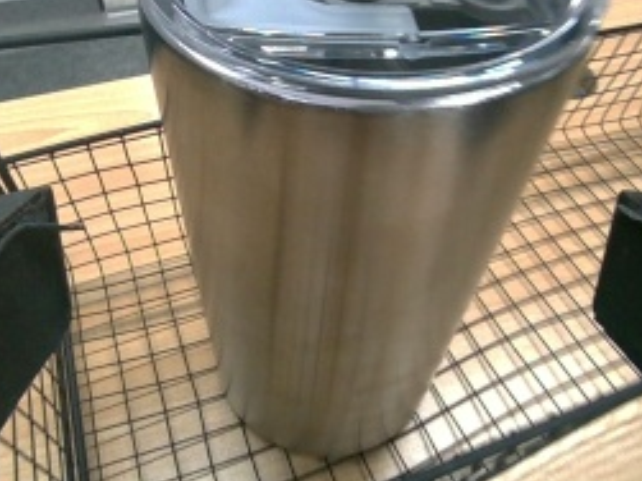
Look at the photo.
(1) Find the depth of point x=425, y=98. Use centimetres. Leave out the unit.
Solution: 8.0
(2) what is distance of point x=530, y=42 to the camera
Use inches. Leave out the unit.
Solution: 3.6
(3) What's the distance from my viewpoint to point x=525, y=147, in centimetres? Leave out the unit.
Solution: 9.9
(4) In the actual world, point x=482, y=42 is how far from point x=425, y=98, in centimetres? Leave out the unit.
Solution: 1.9
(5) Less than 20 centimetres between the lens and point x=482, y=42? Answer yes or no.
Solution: yes
